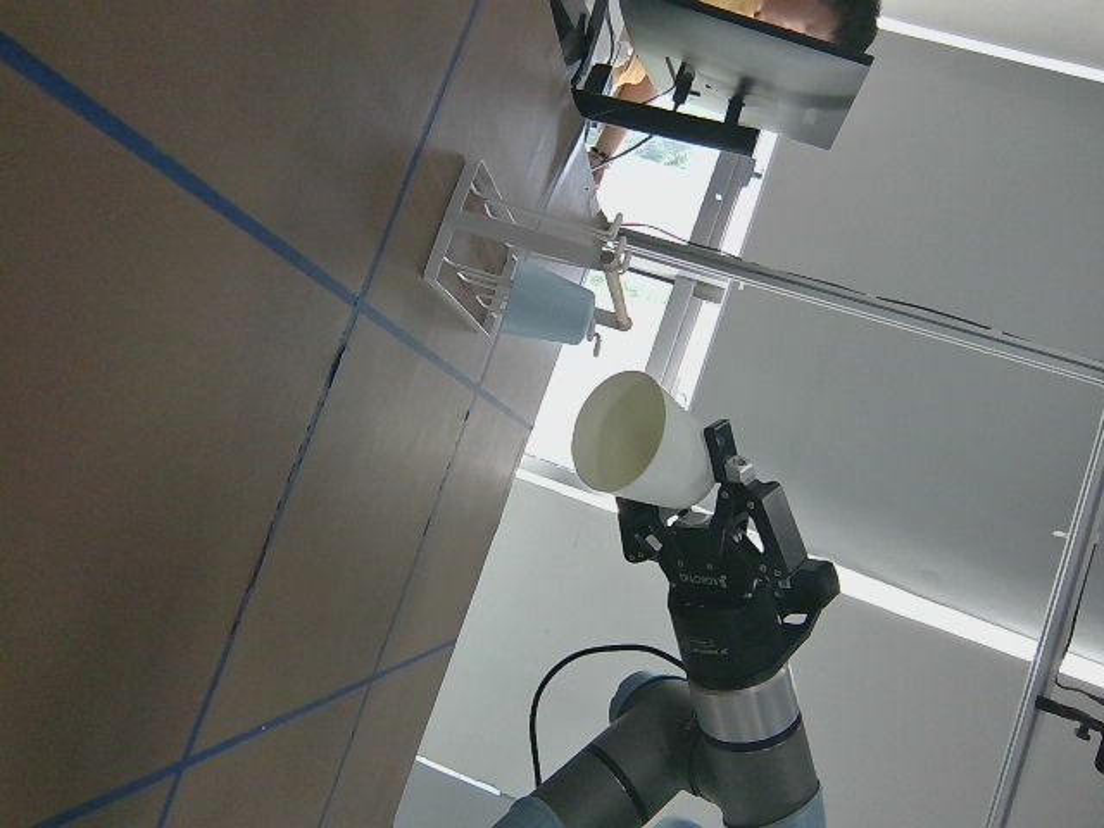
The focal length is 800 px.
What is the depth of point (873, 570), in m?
2.451
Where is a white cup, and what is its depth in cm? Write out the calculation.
Position in the image: (639, 444)
Edge pixels: (576, 420), (707, 454)
Size in the image = sqrt((707 - 576)**2 + (454 - 420)**2) = 135 px
Real size ~ 9.6 cm
Distance from the camera = focal length * real size / size in the image = 800 * 9.6 / 135 = 56.9 cm
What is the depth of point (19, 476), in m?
0.397
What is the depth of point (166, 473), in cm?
50.7
